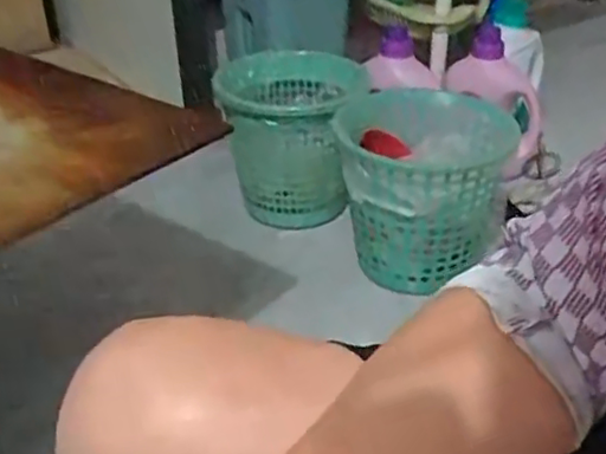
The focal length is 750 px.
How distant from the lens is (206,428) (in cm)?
31.5

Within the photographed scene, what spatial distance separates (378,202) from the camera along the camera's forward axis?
963 mm

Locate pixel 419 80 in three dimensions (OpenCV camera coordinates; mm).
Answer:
(211, -265, 1351)

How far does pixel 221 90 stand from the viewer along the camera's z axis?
1130 millimetres

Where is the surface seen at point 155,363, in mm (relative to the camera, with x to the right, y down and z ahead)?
(-63, 59, 324)

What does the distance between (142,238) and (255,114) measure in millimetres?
255

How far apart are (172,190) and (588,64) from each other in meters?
1.053

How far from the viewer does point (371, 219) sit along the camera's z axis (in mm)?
992

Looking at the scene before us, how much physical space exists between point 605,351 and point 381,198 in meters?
0.662

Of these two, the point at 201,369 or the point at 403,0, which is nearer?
the point at 201,369

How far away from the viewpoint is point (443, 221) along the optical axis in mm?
984

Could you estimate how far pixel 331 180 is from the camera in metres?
1.197

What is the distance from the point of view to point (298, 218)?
1.210 m

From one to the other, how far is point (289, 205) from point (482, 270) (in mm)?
873

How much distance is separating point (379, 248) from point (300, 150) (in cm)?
20.9

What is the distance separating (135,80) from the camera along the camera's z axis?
1786 mm

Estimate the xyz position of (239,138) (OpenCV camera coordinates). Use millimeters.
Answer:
(-93, -129, 1106)

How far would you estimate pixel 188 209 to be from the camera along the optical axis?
1.151m

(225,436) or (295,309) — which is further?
(295,309)

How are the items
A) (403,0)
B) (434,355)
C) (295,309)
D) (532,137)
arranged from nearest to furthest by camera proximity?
(434,355) → (295,309) → (532,137) → (403,0)

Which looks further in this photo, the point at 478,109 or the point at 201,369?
the point at 478,109

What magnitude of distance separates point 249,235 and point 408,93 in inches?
13.51

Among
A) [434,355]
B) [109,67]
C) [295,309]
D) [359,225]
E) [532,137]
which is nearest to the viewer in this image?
[434,355]
